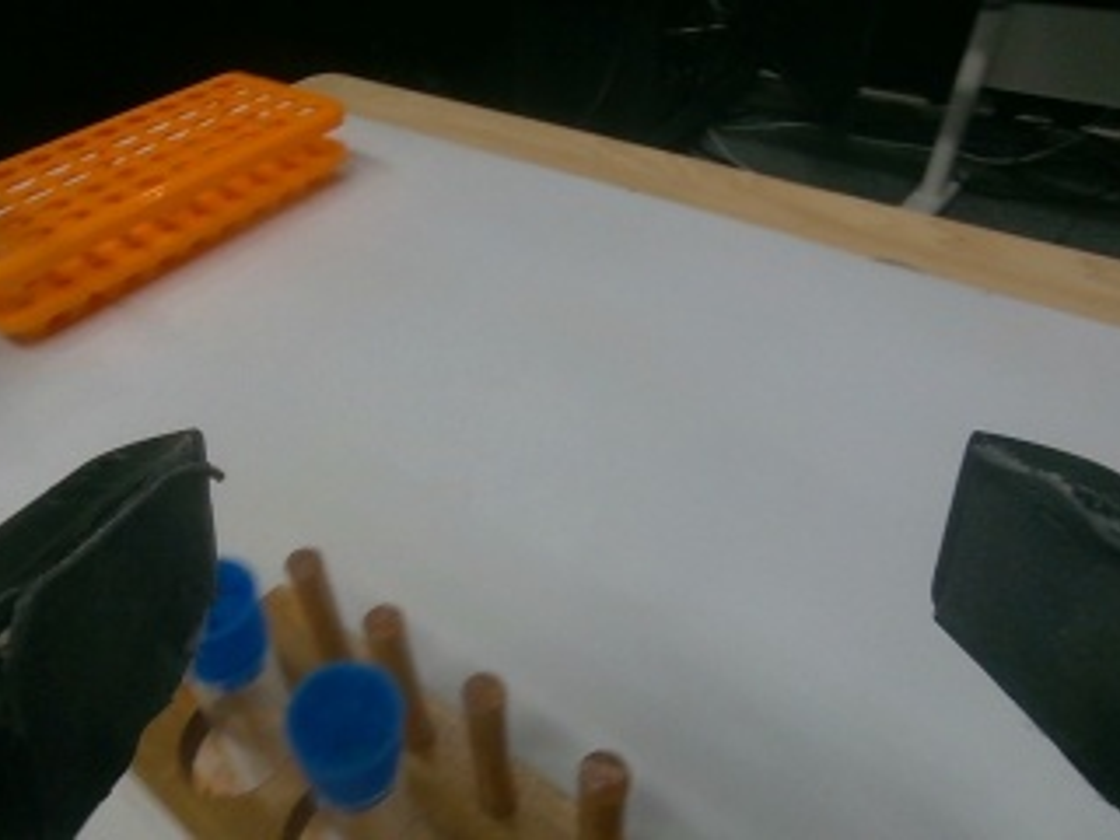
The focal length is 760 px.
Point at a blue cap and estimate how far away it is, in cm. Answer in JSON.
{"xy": [344, 715], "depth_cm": 10.5}
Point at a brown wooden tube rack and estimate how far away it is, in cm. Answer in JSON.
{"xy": [449, 771], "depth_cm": 20.1}
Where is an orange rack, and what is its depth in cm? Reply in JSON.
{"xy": [127, 194], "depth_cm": 41.3}
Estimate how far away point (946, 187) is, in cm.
157.6
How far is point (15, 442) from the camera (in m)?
0.342
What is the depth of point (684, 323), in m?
0.367
